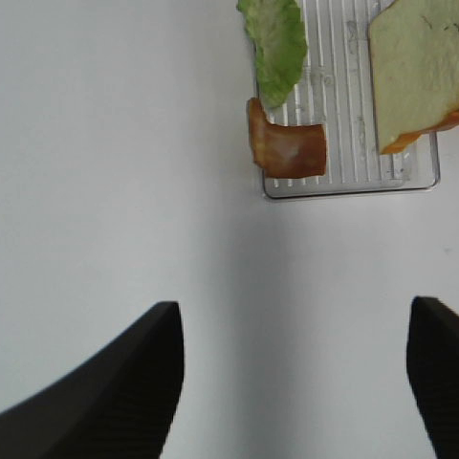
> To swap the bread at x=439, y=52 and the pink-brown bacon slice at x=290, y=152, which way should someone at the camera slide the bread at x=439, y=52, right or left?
left
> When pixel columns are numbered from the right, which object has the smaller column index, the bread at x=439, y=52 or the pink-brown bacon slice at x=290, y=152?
the bread
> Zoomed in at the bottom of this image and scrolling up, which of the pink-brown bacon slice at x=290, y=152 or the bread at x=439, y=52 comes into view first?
the pink-brown bacon slice
